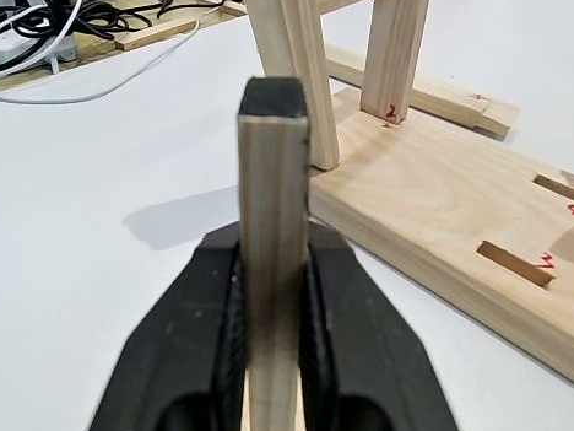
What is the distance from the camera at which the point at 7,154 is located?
0.931 feet

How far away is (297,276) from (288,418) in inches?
1.65

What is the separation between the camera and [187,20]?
1.759 feet

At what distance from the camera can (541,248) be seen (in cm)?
20.8

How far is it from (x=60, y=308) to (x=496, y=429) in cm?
21.3

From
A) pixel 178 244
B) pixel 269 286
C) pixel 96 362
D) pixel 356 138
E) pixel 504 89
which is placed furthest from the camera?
pixel 504 89

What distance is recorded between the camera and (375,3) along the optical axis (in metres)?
0.274

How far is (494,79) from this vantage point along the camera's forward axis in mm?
429

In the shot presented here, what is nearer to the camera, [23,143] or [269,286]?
[269,286]

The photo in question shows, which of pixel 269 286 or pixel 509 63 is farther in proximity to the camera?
pixel 509 63

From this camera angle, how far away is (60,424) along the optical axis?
0.498ft

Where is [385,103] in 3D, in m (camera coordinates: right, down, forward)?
(0.078, -0.088, 0.297)

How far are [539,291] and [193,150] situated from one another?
248 mm

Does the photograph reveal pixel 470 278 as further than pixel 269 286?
Yes

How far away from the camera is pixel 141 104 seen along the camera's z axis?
351mm

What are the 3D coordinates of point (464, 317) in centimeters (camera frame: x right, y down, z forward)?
(9.3, 5.3, 19.7)

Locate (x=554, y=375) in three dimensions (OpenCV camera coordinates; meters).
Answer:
(0.125, 0.075, 0.177)

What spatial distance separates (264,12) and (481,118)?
0.241 meters

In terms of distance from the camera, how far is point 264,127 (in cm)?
6.2

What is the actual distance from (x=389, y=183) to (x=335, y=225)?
0.147 feet

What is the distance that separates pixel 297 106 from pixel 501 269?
0.572 ft

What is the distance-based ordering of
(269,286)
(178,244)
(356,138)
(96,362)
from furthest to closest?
1. (356,138)
2. (178,244)
3. (96,362)
4. (269,286)

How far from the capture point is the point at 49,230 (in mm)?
229
